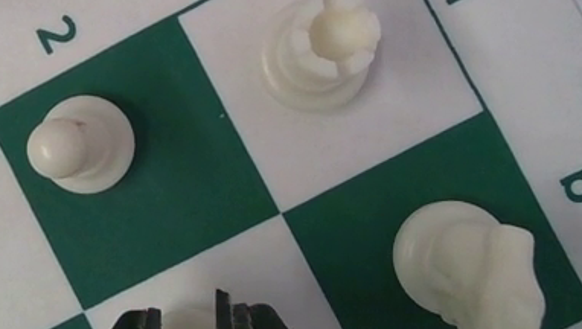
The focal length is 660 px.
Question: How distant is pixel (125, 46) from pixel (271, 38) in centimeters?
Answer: Approx. 2.5 centimetres.

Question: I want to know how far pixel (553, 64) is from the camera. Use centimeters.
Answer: Approx. 11.2 centimetres.

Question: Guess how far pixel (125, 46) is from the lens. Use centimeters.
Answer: Approx. 10.6 centimetres.

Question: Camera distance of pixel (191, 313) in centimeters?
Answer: Approx. 10.9 centimetres.

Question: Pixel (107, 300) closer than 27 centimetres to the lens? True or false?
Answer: True.

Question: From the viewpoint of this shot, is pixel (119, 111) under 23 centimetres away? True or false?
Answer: True.

